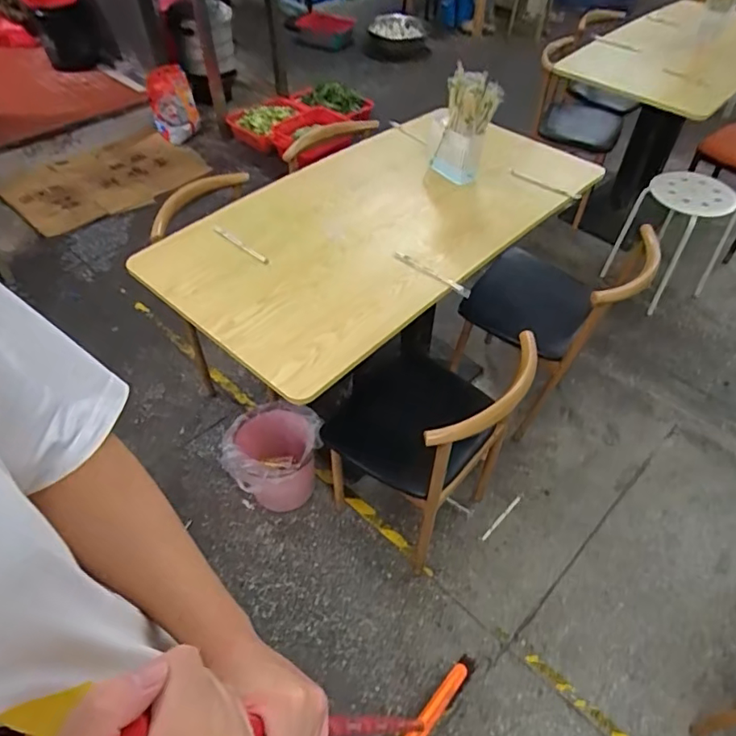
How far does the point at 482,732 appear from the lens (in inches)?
46.29

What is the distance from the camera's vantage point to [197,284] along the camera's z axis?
1.21m

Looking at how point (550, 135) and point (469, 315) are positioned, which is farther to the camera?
point (550, 135)

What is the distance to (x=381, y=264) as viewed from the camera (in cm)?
122.4

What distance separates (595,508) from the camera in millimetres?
1584

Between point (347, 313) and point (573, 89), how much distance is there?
175.3 centimetres

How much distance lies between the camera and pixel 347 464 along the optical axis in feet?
5.46

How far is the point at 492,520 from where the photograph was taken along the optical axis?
1580 millimetres

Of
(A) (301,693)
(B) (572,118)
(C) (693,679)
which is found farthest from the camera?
(B) (572,118)

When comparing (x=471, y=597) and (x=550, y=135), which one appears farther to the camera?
(x=550, y=135)

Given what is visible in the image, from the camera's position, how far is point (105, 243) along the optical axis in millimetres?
2437

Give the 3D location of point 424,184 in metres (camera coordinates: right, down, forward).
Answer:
(0.145, -0.467, 1.419)

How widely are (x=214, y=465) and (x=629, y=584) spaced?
1242 mm

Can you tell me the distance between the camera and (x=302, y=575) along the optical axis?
144.1 cm

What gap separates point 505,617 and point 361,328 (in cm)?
86.3

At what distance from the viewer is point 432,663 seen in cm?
128.0

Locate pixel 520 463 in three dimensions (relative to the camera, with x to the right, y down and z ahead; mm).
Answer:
(472, 296, 1646)

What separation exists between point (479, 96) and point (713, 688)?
1.50 metres

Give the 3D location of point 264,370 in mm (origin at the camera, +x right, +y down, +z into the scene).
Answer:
(-197, 6, 1034)

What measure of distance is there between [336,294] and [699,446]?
51.23 inches

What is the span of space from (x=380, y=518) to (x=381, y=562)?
126 mm

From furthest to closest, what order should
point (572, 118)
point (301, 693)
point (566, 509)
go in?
1. point (572, 118)
2. point (566, 509)
3. point (301, 693)

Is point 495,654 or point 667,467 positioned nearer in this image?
point 495,654
